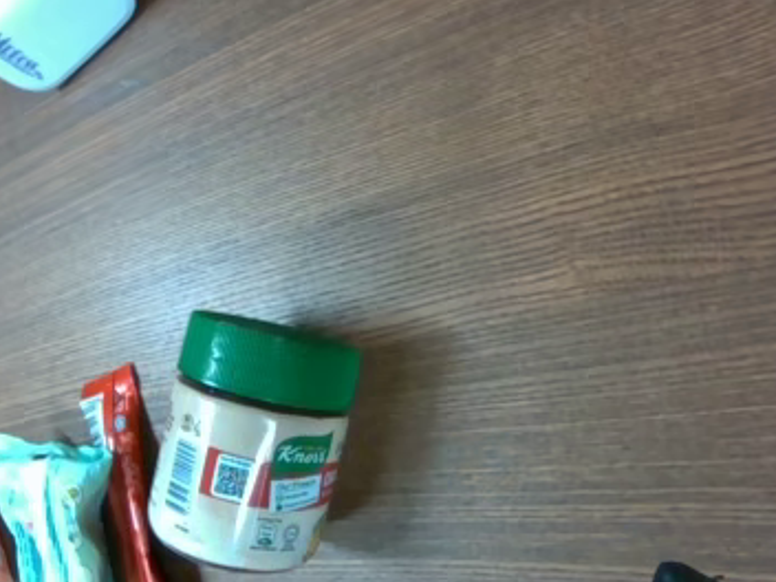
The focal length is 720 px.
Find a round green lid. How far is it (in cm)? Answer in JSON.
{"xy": [259, 360], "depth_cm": 23.9}
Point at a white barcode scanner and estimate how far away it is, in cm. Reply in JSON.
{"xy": [29, 1], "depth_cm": 34.1}
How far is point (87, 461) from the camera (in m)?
0.331
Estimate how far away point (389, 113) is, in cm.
28.9
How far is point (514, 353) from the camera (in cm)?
25.6
